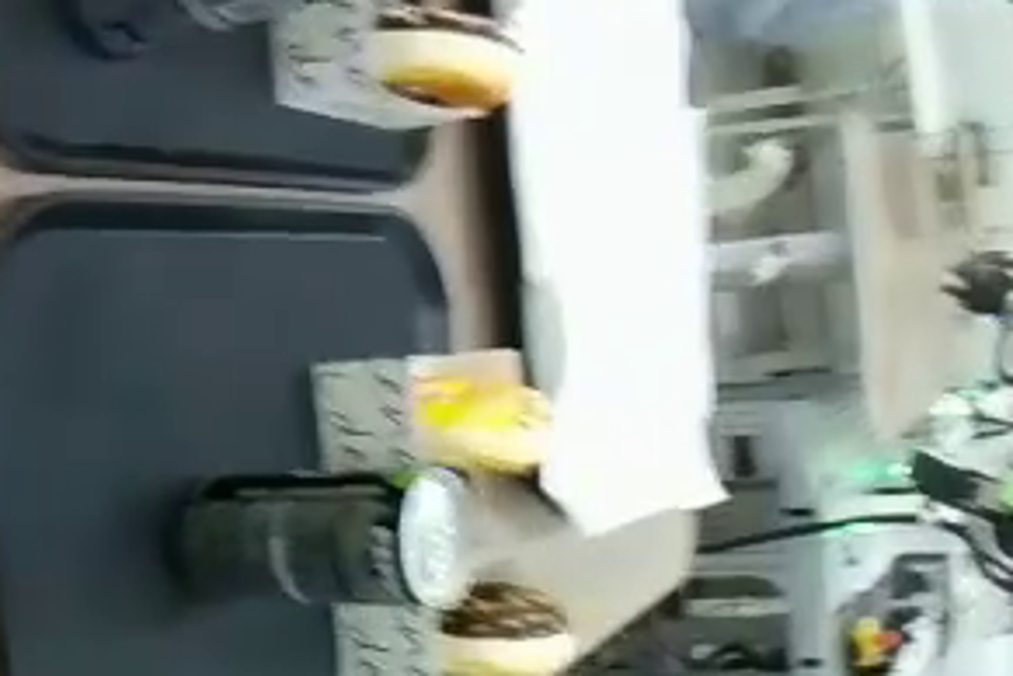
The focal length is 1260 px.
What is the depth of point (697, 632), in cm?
279.9
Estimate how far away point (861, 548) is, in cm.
258.0
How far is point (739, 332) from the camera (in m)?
3.02
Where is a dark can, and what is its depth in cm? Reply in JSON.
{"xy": [335, 538], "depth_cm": 45.3}
